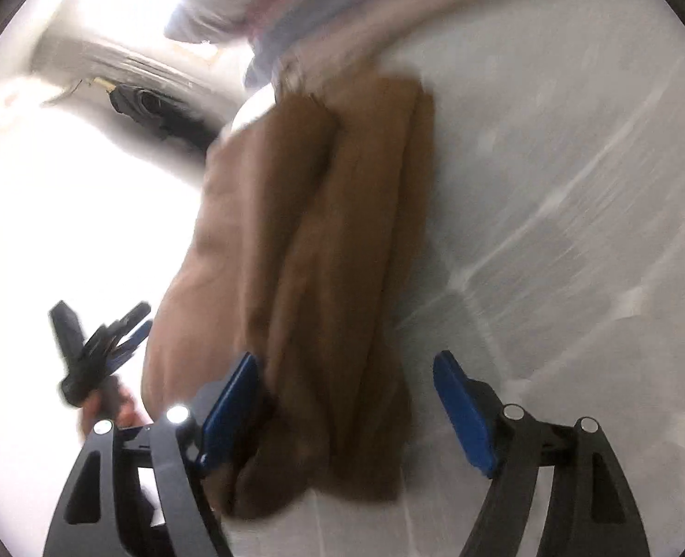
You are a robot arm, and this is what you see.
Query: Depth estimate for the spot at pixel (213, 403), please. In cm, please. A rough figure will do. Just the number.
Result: 8
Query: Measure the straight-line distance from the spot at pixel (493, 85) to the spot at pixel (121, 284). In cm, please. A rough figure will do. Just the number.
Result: 147
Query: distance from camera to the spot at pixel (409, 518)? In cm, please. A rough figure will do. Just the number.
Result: 10
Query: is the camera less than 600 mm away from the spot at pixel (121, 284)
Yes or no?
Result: No
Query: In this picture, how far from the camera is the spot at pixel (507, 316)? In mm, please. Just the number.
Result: 112
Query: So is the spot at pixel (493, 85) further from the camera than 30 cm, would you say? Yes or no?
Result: No
